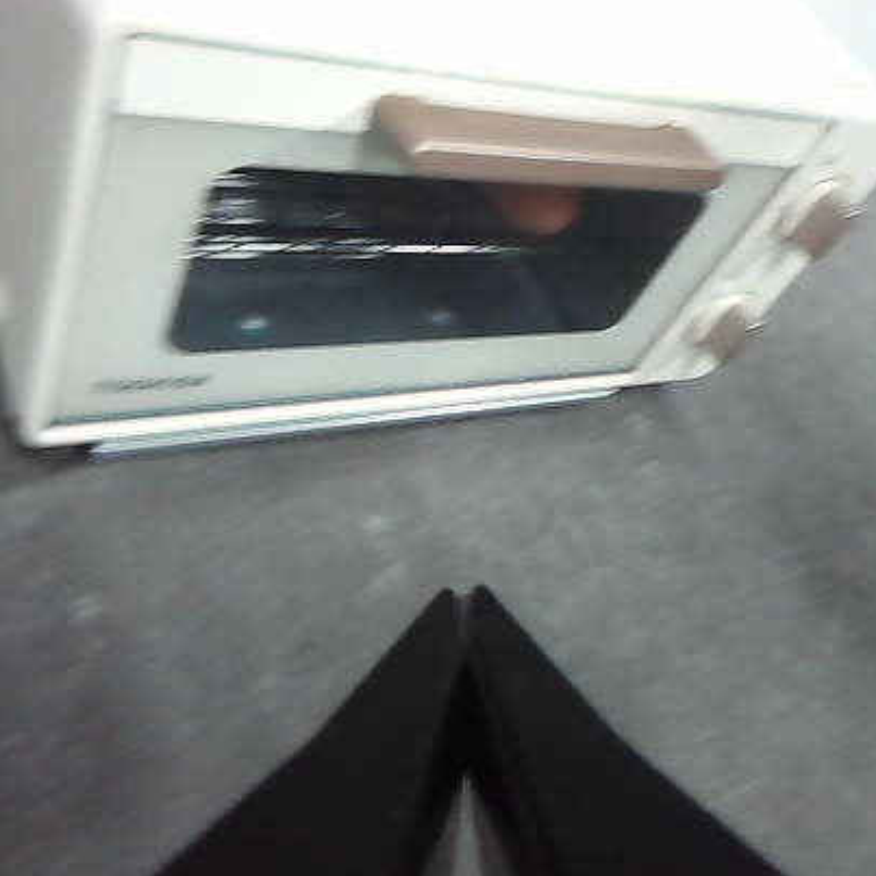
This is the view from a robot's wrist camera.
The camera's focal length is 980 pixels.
Input: How far is the point @ (535, 209) displaced sideways from the gripper fingers?
Output: Roughly 2.6 cm right for the point @ (535, 209).
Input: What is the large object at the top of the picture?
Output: A white toaster oven
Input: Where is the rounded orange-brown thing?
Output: It appears behind the glass window, just under the brown handle.
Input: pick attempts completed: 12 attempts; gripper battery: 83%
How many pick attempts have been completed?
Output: 12 pick attempts have been completed.
Input: Describe the move, relative to the hand, that would put the fingertips at the oven @ (294, 57).
Output: Travel 4.7 cm left, 5.8 cm up and 17.4 cm forward.
Input: What is the depth gap between the gripper fingertips and the point @ (535, 209), along the approach direction only?
Output: Looks like 27.6 cm.
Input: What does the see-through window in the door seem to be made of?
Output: Glass
